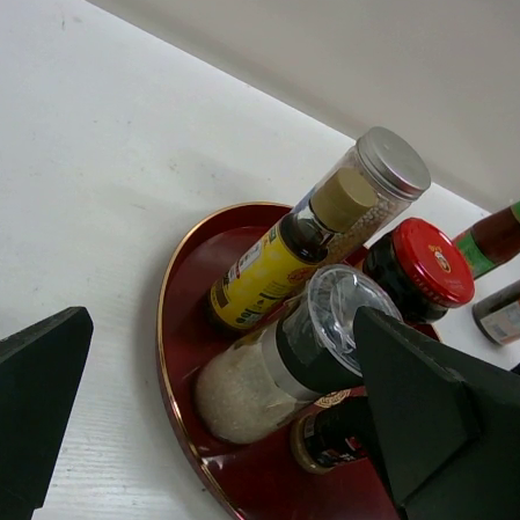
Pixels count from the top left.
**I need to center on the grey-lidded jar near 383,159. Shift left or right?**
right

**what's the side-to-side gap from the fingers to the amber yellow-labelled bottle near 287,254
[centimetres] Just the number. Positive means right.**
3.6

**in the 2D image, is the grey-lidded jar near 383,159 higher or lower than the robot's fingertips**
higher

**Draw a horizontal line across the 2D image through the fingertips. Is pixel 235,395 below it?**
yes

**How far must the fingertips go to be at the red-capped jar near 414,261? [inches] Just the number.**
6.6

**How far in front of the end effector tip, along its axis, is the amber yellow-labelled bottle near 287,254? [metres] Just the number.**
0.095

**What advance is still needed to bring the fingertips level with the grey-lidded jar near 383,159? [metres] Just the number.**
0.159

